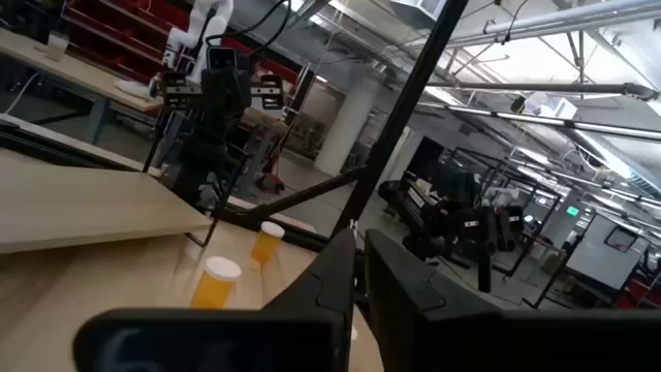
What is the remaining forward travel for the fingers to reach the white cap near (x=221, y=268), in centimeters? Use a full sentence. The forward offset of the white cap near (x=221, y=268) from the gripper's fingertips along the approach axis is 26.0 cm.
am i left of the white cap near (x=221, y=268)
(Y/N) N
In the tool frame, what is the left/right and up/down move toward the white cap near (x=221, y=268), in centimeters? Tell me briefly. You'd move 14.9 cm left and 17.8 cm down.
